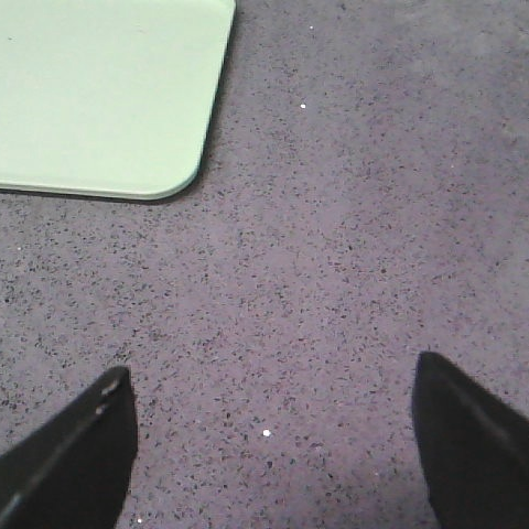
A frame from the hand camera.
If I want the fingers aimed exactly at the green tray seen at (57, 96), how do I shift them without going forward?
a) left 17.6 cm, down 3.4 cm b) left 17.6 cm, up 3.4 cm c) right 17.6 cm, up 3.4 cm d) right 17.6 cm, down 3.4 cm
b) left 17.6 cm, up 3.4 cm

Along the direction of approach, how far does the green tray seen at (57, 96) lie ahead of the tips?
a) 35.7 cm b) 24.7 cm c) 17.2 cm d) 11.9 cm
a) 35.7 cm

